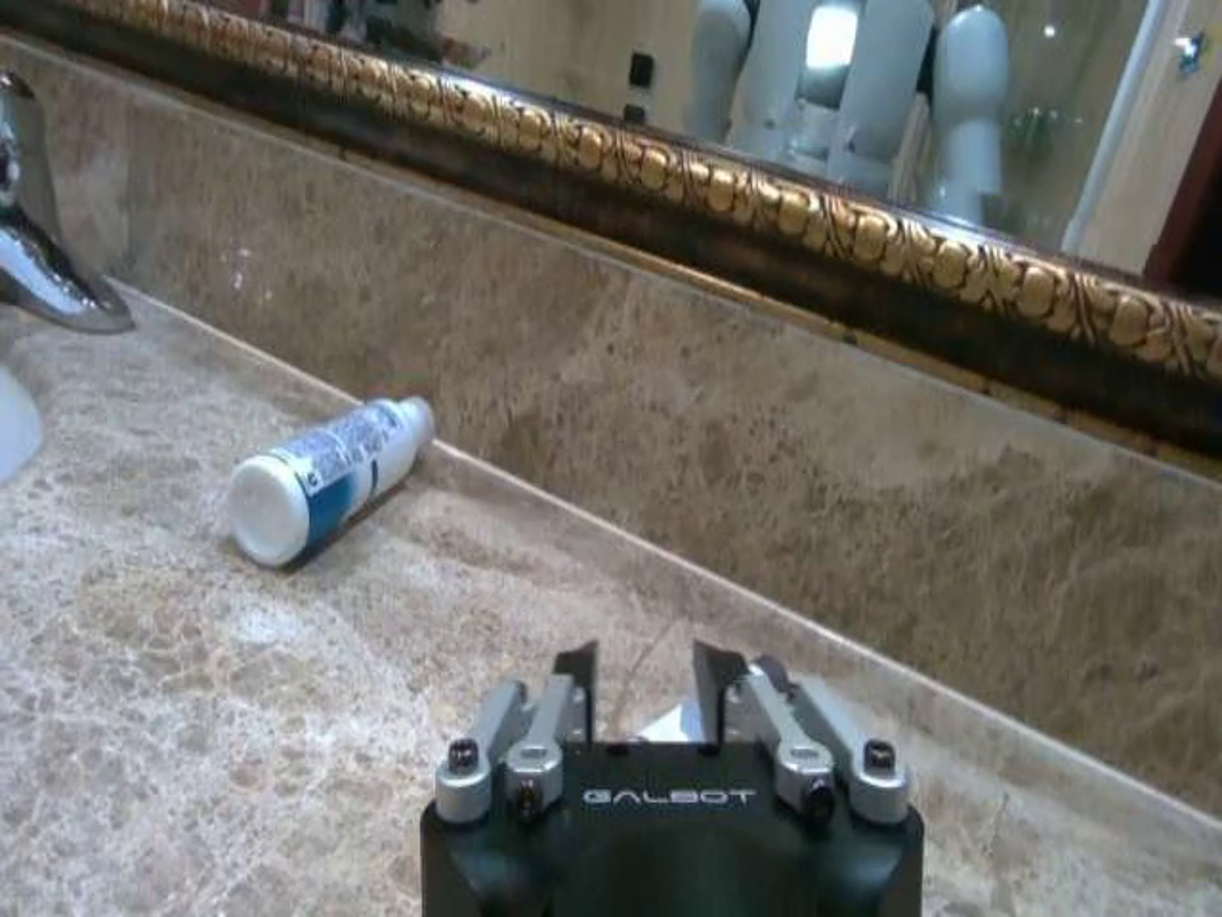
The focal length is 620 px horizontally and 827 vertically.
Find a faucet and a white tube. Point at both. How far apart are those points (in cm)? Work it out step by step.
Faucet: at (48, 281), depth ≈ 42.4 cm
White tube: at (308, 486), depth ≈ 27.8 cm
Gap in the image plane ≈ 27.2 cm
Depth gap = 42.4 − 27.8 = 14.6 cm
Straight-line distance = √(gap in the image plane² + depth gap²) = √(27.2² + 14.6²) = 30.9 cm
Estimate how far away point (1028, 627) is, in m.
0.32
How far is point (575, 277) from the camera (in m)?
0.38
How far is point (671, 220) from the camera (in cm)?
35.0
